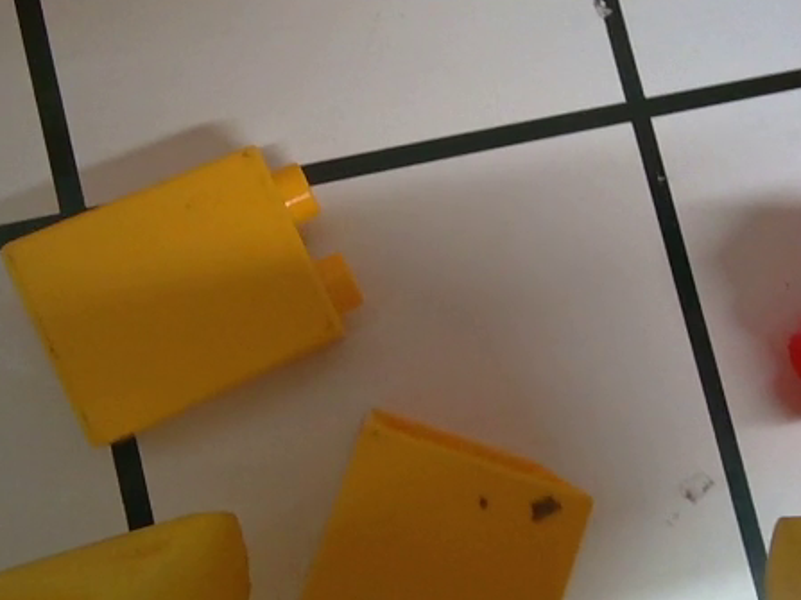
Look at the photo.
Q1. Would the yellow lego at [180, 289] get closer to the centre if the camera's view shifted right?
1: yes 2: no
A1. 2: no

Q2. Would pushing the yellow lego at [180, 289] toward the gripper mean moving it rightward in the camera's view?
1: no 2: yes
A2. 2: yes

